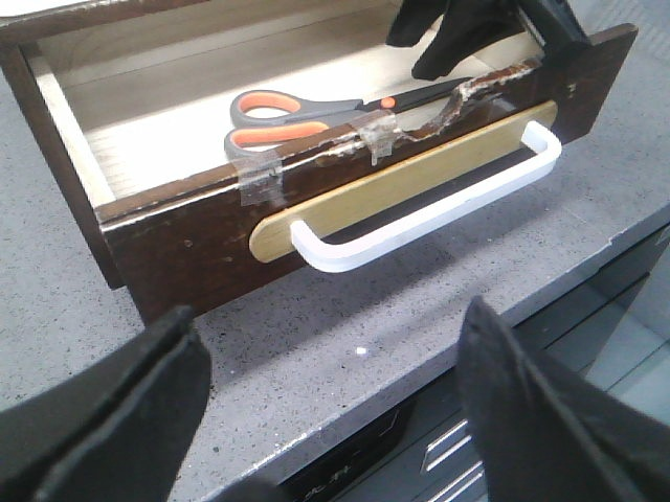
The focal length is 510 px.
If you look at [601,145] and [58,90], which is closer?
[58,90]

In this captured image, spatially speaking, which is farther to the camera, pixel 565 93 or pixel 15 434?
pixel 565 93

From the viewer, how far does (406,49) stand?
42.1 centimetres

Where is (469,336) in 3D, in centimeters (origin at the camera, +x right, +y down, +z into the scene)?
(2.8, 2.3, 10.7)

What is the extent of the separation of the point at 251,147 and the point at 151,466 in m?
0.26

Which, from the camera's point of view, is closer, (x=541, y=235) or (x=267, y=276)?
(x=267, y=276)

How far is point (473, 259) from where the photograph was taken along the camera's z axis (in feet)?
1.38

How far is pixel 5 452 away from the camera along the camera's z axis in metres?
0.06

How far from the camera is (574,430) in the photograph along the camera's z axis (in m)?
0.07

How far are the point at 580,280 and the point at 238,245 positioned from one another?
0.34m

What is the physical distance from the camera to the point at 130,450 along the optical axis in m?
0.08

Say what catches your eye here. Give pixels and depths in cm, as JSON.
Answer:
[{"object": "pulled-out drawer", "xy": [199, 245], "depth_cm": 22.1}, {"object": "scissors", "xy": [297, 116], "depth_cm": 33.7}]

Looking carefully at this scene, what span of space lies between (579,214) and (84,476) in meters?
0.46

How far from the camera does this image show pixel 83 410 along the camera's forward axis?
71 mm

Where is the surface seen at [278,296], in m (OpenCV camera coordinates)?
(-0.044, 0.053, 0.399)

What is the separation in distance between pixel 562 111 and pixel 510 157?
4.4 centimetres

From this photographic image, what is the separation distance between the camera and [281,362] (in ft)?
1.18

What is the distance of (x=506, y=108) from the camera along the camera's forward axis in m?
0.28
